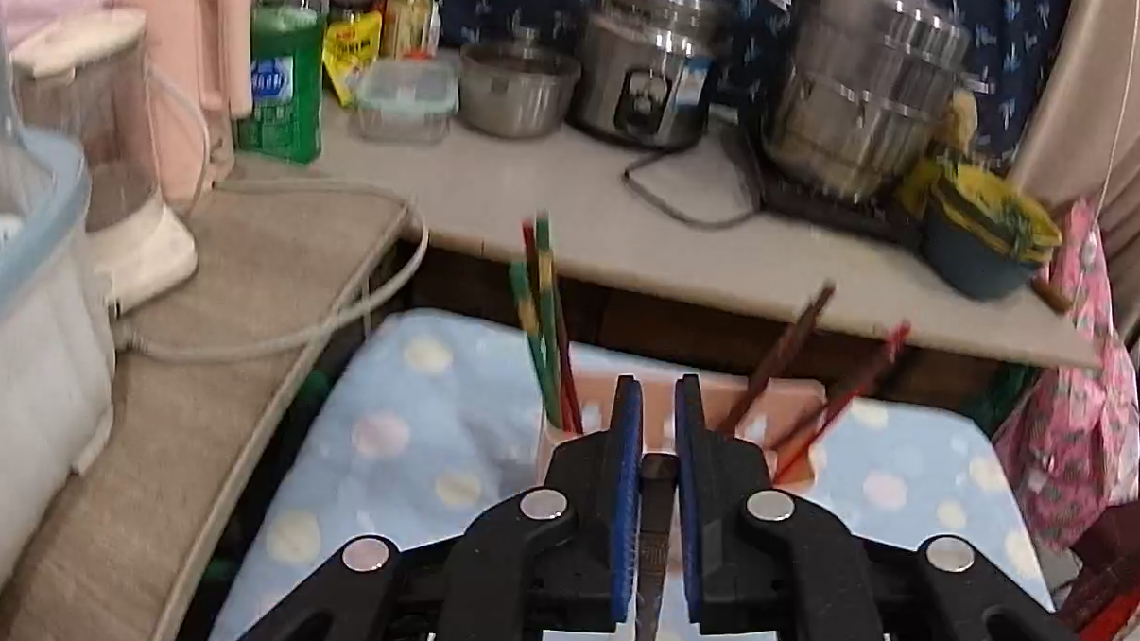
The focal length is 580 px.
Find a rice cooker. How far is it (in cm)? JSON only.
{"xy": [647, 72], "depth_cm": 82.8}
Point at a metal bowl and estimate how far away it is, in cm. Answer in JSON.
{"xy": [515, 91], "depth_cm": 79.1}
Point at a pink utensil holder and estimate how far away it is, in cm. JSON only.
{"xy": [789, 407], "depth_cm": 38.4}
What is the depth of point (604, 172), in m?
0.830
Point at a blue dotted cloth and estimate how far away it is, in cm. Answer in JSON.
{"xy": [430, 412], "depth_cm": 44.9}
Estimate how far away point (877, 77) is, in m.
0.736
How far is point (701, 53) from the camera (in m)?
0.843
